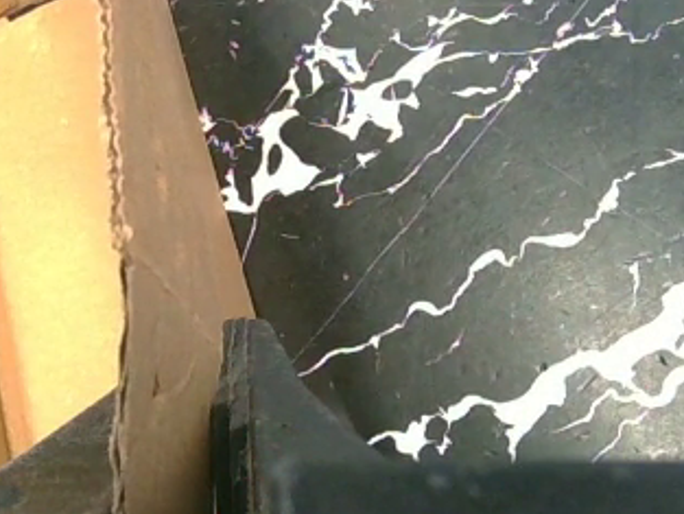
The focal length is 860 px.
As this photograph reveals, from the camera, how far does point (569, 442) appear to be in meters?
0.230

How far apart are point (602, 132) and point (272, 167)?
0.096m

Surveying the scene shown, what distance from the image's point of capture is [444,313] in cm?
24.4

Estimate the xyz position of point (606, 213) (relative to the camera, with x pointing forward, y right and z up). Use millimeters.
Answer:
(239, 71, 12)

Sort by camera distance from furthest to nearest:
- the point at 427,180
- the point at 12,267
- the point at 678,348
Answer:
the point at 12,267, the point at 427,180, the point at 678,348

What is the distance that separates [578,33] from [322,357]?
11.8 centimetres

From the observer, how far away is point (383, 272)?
0.251 meters

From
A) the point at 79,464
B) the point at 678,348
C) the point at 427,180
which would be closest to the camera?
the point at 79,464

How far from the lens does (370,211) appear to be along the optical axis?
25.6 cm

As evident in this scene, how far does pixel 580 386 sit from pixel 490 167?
2.55 inches

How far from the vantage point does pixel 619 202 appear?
239 millimetres

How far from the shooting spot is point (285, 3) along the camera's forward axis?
10.89 inches

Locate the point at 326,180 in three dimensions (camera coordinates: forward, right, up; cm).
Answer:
(26.1, -0.5, 2.3)

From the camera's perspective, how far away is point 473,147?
25.2 cm

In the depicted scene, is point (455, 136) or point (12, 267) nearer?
point (455, 136)

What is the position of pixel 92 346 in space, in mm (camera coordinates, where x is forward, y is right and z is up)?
(264, -78, -28)

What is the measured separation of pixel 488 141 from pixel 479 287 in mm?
43

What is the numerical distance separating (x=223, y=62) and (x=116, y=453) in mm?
214

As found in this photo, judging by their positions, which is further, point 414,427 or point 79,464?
point 414,427

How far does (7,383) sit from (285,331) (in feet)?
0.301

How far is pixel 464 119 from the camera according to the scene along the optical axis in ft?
0.833

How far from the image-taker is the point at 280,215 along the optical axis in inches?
10.33

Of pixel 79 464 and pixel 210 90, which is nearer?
pixel 79 464
